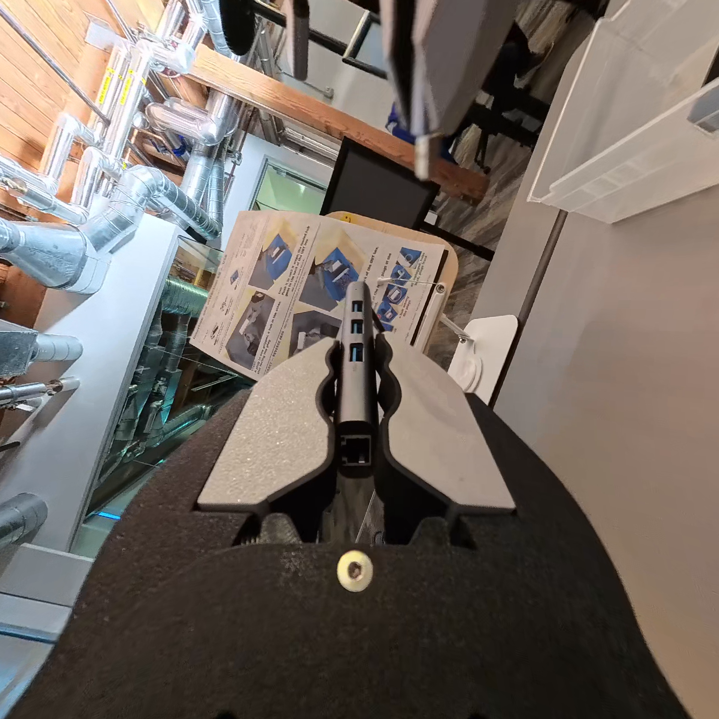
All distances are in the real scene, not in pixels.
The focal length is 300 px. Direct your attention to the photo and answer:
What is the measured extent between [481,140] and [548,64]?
656mm

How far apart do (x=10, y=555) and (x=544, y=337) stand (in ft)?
12.90

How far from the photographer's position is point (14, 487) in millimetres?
2468

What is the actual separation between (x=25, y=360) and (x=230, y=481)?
2.89m

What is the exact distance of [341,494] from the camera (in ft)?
14.05

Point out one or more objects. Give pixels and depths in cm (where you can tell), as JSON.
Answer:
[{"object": "clear plastic bin", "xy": [630, 128]}, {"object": "wooden board", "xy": [447, 279], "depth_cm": 43.0}, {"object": "dark grey USB hub", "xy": [355, 373], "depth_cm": 10.9}, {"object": "white stand", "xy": [490, 342], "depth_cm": 50.5}]

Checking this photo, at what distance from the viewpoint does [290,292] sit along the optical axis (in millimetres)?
481

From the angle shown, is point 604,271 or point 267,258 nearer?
point 604,271

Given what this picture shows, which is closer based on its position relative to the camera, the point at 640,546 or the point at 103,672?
the point at 103,672

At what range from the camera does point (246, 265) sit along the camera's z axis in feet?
1.78

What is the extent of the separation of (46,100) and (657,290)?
12.223 ft

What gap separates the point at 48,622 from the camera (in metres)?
2.31

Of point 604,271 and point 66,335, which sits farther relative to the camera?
point 66,335

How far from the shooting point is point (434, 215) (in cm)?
415.3

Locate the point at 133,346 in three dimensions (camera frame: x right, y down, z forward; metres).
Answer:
(-1.885, -0.105, 2.516)

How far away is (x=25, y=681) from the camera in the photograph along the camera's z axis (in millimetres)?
2028

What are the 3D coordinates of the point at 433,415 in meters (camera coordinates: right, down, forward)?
(0.021, 0.016, 0.086)

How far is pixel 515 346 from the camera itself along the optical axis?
1.463 ft
